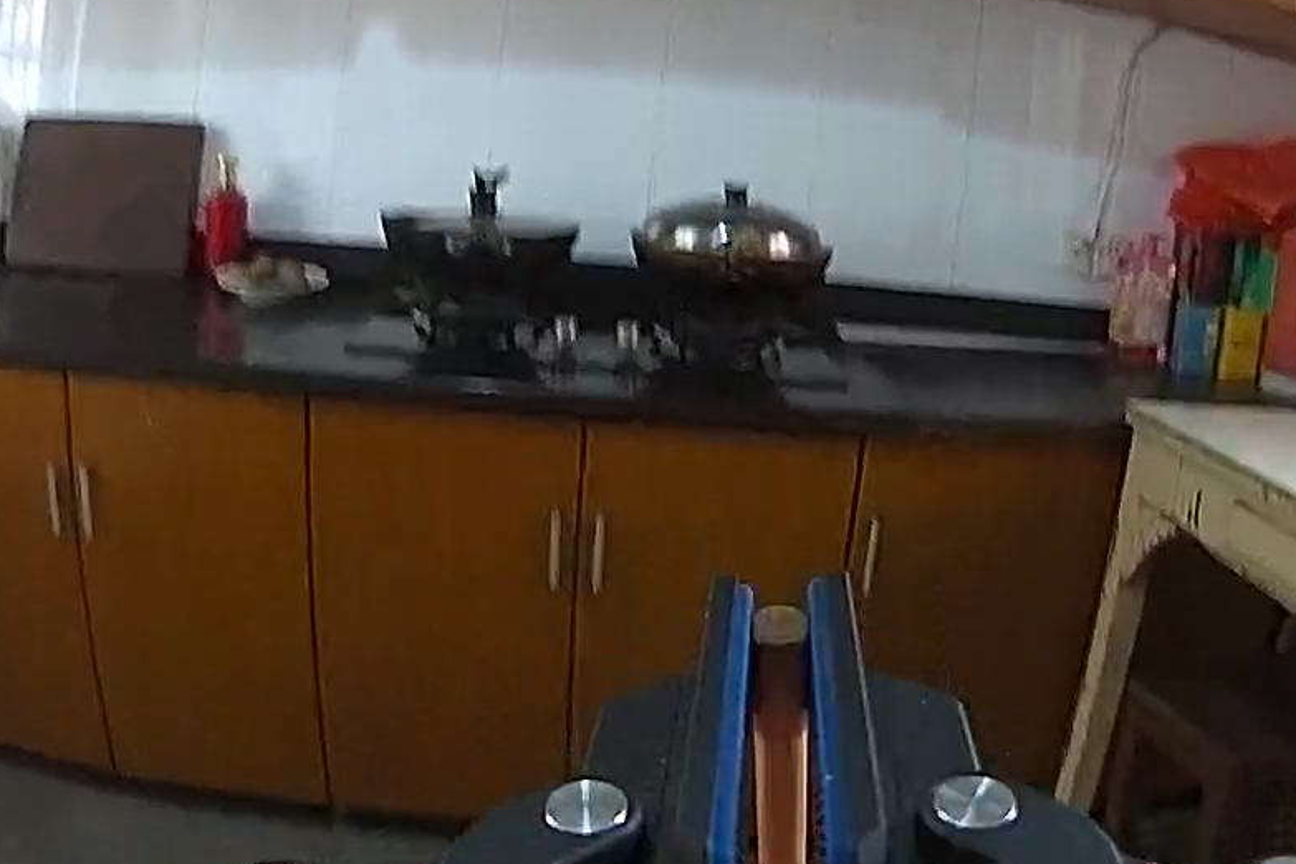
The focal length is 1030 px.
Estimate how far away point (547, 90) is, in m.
1.771
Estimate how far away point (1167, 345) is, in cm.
194.1
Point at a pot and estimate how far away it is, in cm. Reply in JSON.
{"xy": [725, 240], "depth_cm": 150.5}
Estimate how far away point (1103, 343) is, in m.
2.046
